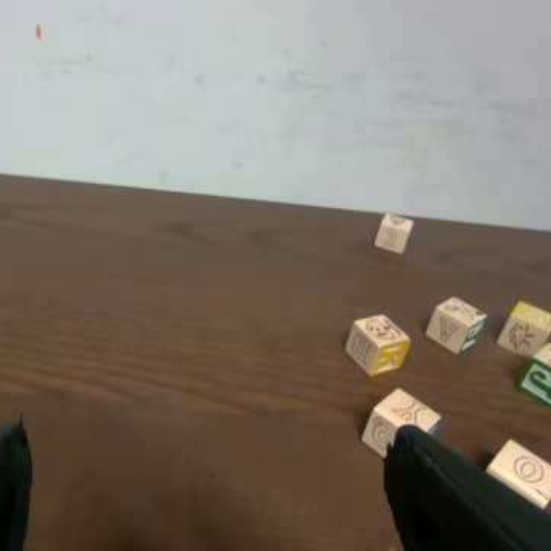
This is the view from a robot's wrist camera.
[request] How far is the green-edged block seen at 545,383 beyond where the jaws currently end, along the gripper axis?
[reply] 0.211 m
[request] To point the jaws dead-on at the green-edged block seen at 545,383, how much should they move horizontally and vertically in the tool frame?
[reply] right 0.238 m, down 0.150 m
